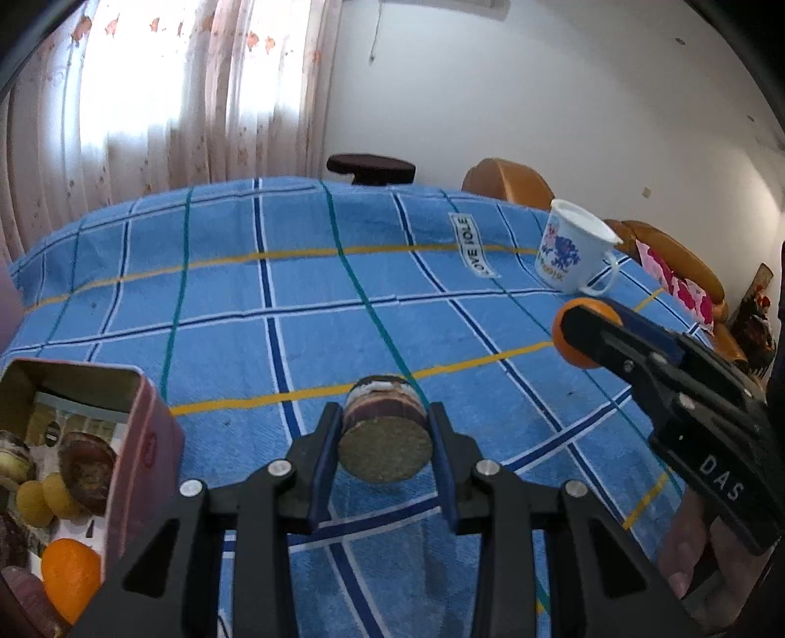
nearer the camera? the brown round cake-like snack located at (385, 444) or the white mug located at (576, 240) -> Checking the brown round cake-like snack located at (385, 444) against the white mug located at (576, 240), the one with less depth is the brown round cake-like snack.
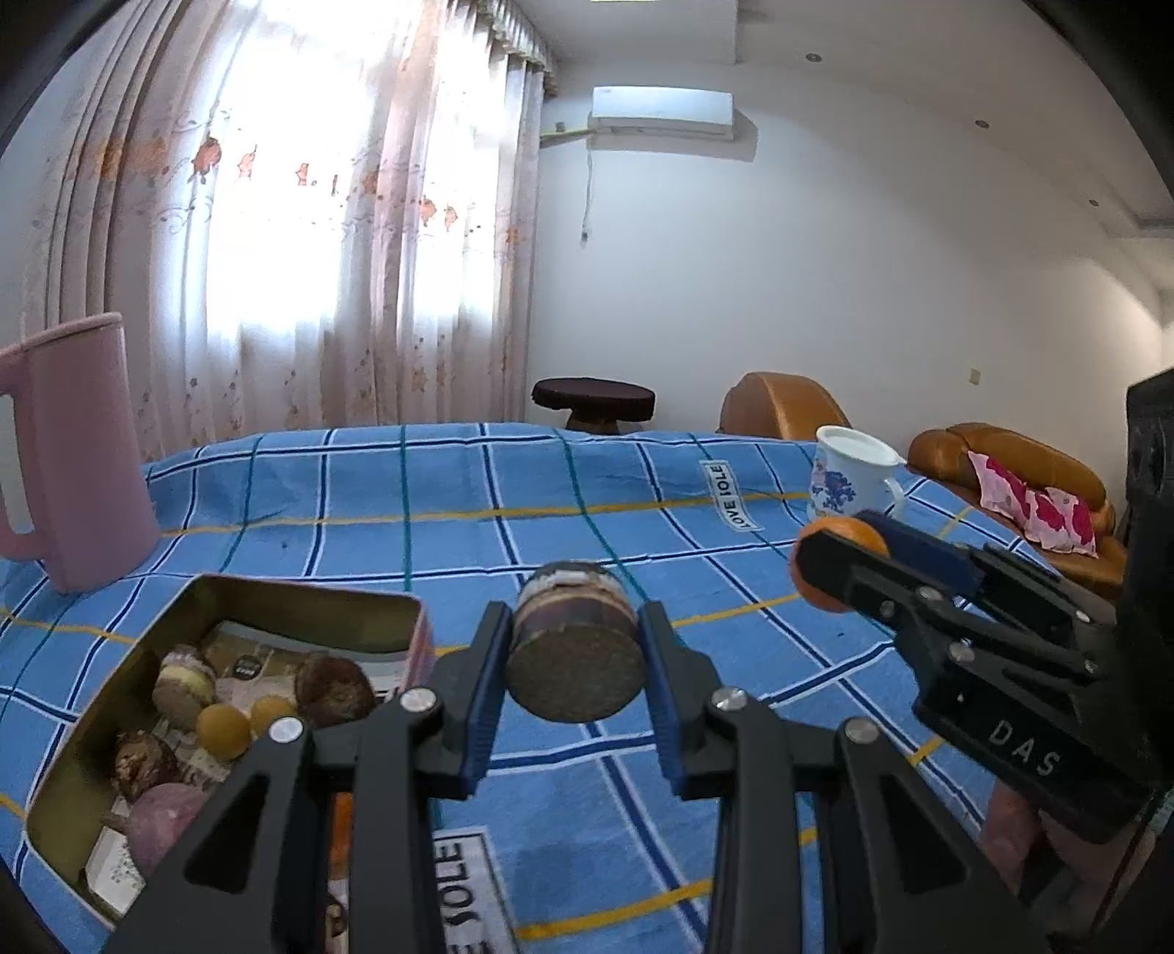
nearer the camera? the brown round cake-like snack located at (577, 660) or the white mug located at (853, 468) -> Checking the brown round cake-like snack located at (577, 660) against the white mug located at (853, 468), the one with less depth is the brown round cake-like snack.
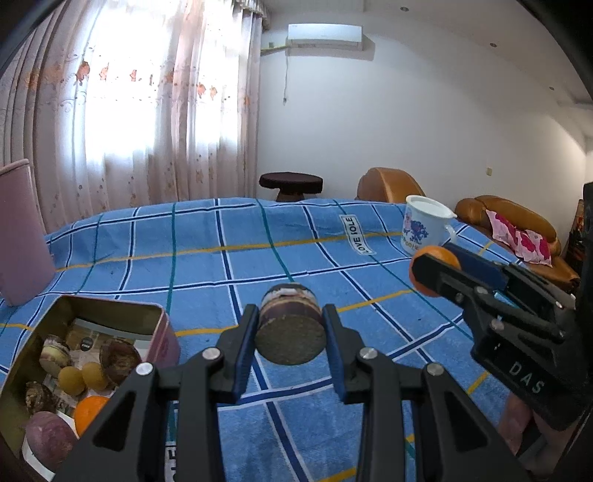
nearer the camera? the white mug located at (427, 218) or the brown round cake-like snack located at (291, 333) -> Checking the white mug located at (427, 218) against the brown round cake-like snack located at (291, 333), the one with less depth is the brown round cake-like snack.
